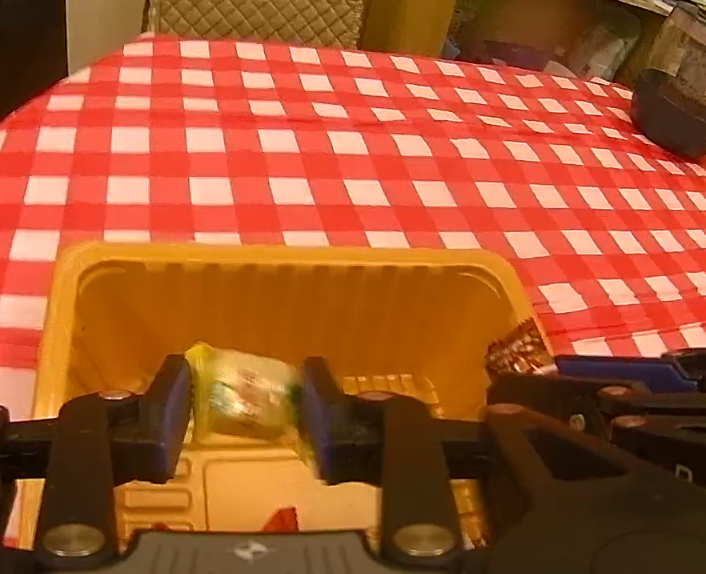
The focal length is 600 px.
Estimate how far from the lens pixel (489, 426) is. Around 0.098 metres.
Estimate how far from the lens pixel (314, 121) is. Around 0.470 metres.
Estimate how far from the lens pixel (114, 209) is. Around 0.351 metres.
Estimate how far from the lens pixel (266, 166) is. Around 0.416 metres.
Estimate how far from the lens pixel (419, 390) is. Around 0.311 metres.
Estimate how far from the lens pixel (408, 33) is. Around 1.173 metres.
